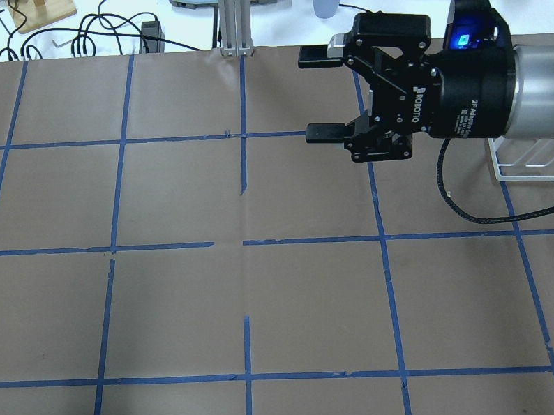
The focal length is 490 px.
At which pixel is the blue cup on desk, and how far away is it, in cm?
(323, 8), 118.7 cm
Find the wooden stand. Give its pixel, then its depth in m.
(27, 15), 1.253 m
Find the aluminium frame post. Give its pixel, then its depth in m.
(235, 15), 0.971 m
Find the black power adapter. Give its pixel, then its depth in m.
(152, 39), 1.181 m
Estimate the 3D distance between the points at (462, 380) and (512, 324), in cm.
13.1
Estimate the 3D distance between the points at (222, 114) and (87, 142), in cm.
28.3
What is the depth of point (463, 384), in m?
0.765
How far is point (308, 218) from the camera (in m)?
0.900
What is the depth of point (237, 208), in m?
0.913
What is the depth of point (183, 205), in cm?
92.0
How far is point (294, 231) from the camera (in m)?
0.887
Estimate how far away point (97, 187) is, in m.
0.949
